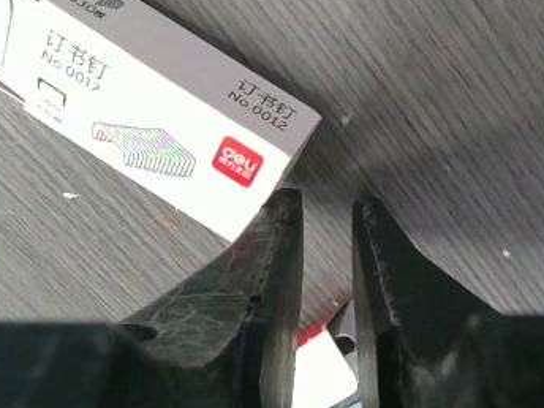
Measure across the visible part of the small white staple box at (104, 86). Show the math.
Actual size: about 3.1 cm
Opposite edges: (71, 139), (153, 9)
Apparent size = sqrt((153 - 71)^2 + (139 - 9)^2) = 154 px
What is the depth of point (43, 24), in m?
0.126
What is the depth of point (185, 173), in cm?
13.2
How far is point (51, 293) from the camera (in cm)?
21.2
